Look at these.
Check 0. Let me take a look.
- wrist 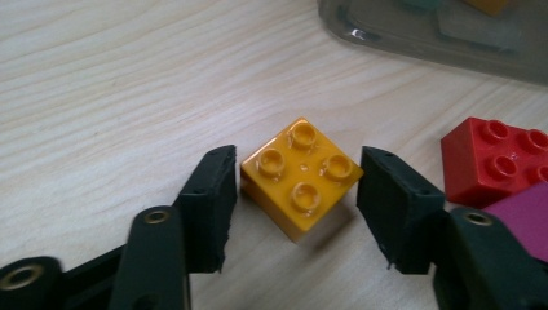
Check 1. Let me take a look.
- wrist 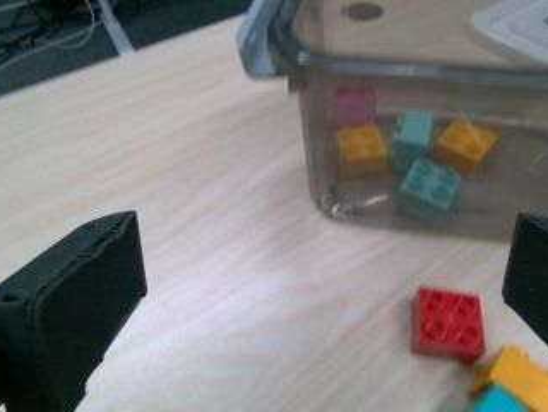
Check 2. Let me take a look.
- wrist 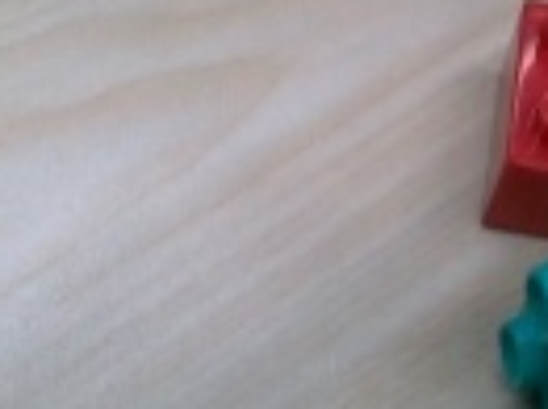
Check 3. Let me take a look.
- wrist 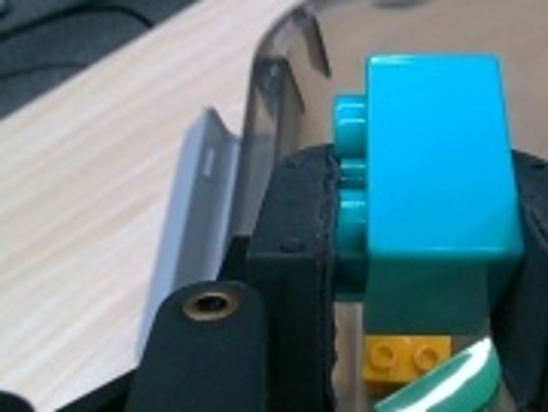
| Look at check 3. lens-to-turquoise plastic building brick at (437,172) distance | 3.5 inches. |
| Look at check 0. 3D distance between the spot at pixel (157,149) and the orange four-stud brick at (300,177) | 2.6 inches. |
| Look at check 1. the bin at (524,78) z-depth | 5.1 inches. |
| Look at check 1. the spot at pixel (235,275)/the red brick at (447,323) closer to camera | The red brick at (447,323). |
